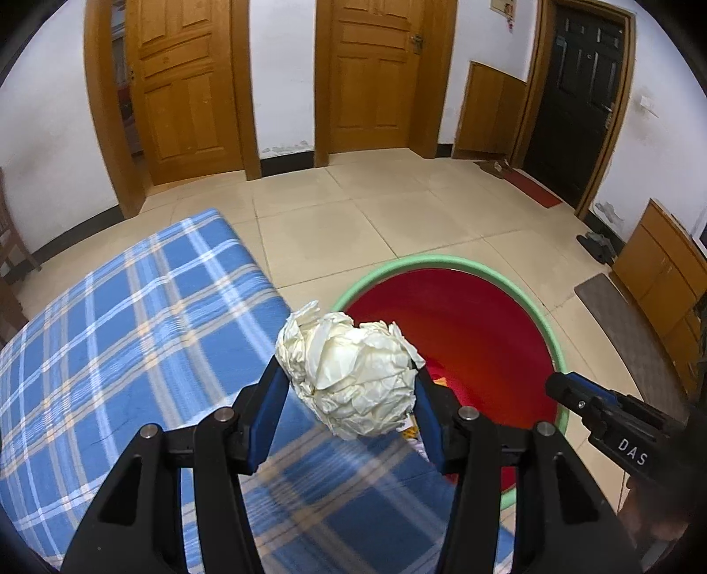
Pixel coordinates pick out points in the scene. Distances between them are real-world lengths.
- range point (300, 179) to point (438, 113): 3.8 feet
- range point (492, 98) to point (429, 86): 1.9 feet
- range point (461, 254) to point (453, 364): 2.7 feet
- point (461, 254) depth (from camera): 3.7 feet
